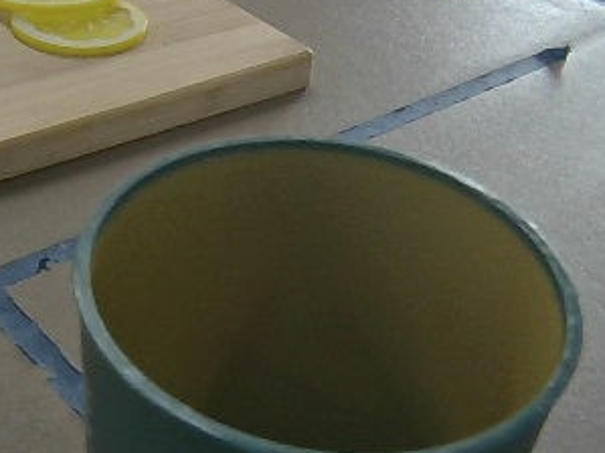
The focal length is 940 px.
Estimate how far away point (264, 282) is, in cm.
19.9
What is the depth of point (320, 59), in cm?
43.7
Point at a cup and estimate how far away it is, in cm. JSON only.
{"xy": [330, 340], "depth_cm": 20.5}
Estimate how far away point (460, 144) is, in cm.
38.1
